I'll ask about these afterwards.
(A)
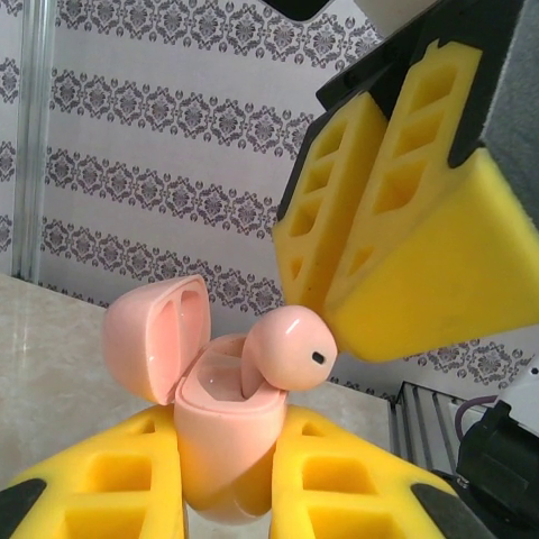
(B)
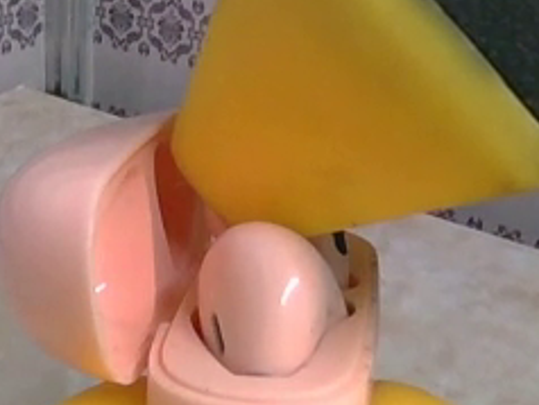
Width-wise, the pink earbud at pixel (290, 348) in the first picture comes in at 1.8 centimeters.
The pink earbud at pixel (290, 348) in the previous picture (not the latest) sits 7.7 centimeters from the camera.
